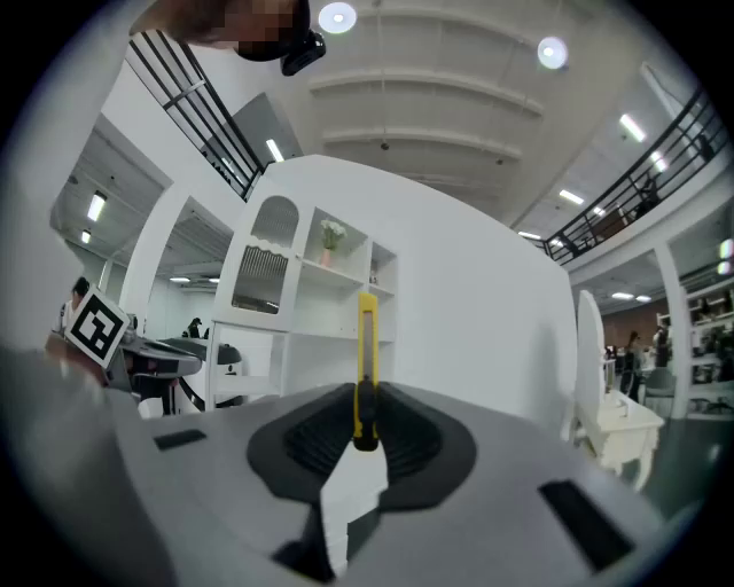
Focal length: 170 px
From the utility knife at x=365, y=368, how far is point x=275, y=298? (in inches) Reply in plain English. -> From the utility knife at x=365, y=368 to point x=275, y=298 it is 25.9in.
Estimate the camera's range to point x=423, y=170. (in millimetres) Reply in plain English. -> In this image, the depth of point x=423, y=170 is roughly 4029mm.
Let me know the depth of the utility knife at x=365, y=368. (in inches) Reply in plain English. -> In this image, the depth of the utility knife at x=365, y=368 is roughly 4.3in.
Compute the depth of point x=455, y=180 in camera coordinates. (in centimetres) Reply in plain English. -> Point x=455, y=180 sits 407.3cm from the camera.
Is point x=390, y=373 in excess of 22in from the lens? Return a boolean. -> true
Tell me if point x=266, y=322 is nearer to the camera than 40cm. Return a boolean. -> false
